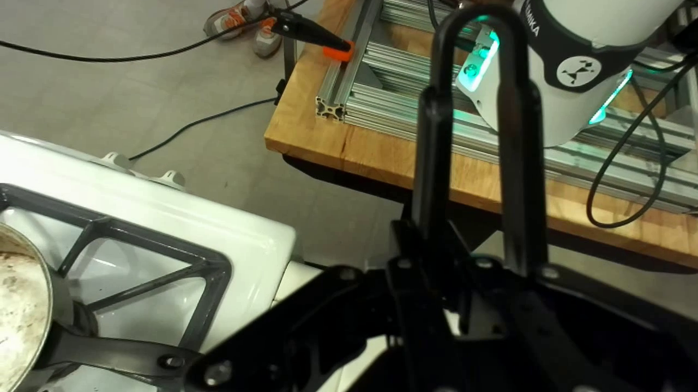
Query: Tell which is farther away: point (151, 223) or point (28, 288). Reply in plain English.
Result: Of the two, point (151, 223) and point (28, 288), the farther is point (151, 223).
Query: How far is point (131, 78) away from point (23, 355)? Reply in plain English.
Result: A straight line from point (131, 78) to point (23, 355) would be 161cm long.
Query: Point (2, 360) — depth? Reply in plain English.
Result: Point (2, 360) has a depth from the camera of 31cm.
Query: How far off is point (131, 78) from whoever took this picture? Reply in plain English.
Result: The distance from the camera to point (131, 78) is 165cm.
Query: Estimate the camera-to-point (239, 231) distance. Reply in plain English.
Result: Relative to the camera, point (239, 231) sits at a depth of 40cm.
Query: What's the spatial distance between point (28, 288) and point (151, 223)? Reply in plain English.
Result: The distance of point (28, 288) from point (151, 223) is about 11cm.
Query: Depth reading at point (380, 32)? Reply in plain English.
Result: From the viewpoint of this photo, point (380, 32) is 55cm away.
